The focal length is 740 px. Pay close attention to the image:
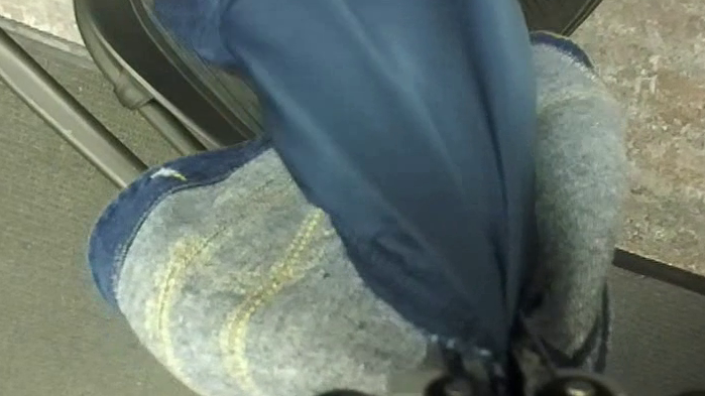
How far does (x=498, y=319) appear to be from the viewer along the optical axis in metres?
0.150

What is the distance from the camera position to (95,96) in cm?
123.4

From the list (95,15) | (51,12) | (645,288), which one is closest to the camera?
(95,15)

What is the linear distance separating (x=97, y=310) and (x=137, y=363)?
134 millimetres

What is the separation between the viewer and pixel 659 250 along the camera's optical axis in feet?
4.541

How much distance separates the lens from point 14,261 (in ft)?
4.502

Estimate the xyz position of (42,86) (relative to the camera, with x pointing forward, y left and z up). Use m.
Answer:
(0.587, 0.244, 0.087)

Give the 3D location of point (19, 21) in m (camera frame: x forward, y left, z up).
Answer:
(1.229, 0.545, 0.287)

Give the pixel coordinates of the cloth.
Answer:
(393, 79)

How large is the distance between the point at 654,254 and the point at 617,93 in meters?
0.320

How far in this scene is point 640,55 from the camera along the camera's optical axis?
1.264 metres

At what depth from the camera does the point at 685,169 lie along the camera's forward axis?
1.335m

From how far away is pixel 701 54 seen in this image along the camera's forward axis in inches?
49.94

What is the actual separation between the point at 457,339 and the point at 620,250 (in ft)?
4.324

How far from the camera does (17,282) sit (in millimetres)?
1386

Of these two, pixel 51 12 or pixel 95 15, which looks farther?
pixel 51 12

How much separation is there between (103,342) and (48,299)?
13.1 centimetres

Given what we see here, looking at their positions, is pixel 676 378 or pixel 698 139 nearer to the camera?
pixel 698 139
